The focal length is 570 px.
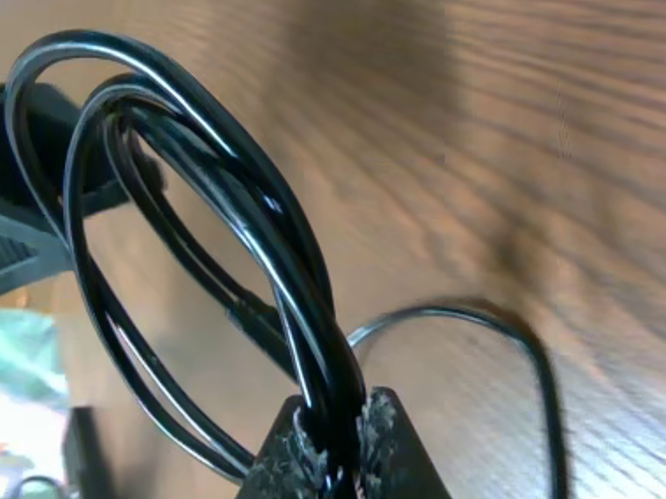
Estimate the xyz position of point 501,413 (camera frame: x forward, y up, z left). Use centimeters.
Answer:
(21.1, -6.0, -6.2)

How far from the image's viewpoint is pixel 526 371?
0.671 feet

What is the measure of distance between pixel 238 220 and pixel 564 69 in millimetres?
166

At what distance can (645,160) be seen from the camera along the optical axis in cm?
17.9

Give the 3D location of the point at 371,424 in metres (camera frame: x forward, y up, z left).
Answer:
(0.085, -0.026, -0.006)

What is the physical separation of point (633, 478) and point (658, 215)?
8.0cm

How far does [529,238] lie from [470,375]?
0.058m

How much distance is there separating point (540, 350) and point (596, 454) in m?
0.037

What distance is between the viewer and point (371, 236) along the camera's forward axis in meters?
0.287

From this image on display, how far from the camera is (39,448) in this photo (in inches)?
42.58

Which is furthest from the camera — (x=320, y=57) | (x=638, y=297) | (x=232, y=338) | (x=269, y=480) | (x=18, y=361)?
(x=18, y=361)

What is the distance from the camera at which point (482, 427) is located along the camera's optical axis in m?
0.216

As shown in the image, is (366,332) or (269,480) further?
(366,332)

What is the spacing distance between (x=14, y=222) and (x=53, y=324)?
2.656ft

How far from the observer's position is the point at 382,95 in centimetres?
29.4

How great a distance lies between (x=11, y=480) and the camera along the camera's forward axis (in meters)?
1.083

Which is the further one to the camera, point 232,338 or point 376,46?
point 232,338

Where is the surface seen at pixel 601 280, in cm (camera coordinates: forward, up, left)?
(18.6, -1.0, -8.8)

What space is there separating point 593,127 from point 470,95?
2.44 inches

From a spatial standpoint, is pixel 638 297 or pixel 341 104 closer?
pixel 638 297

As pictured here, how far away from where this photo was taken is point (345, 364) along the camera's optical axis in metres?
0.092

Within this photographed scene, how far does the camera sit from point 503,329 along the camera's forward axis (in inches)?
8.44

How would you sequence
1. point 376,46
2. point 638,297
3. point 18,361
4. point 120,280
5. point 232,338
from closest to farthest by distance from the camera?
point 638,297 < point 376,46 < point 232,338 < point 120,280 < point 18,361
